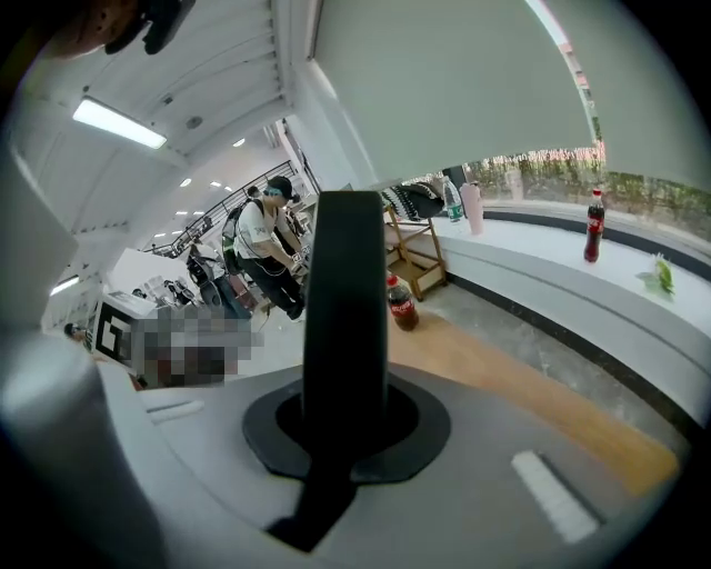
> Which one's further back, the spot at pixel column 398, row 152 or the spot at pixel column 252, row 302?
spot at pixel column 252, row 302
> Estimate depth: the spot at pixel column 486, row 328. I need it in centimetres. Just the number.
75.1
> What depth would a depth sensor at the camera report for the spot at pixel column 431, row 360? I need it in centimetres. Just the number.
32.5
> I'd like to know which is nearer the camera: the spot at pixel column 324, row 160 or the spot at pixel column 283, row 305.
spot at pixel column 283, row 305
